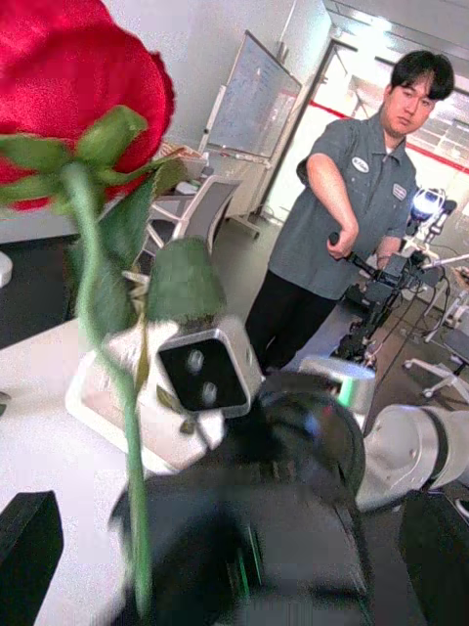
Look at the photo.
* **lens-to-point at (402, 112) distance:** 4.2 feet.
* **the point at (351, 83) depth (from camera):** 17.8 feet.
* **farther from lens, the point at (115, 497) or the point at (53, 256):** The point at (53, 256).
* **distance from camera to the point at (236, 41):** 11.1 feet.
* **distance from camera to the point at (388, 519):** 6.0 feet.
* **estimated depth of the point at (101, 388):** 2.4 feet.
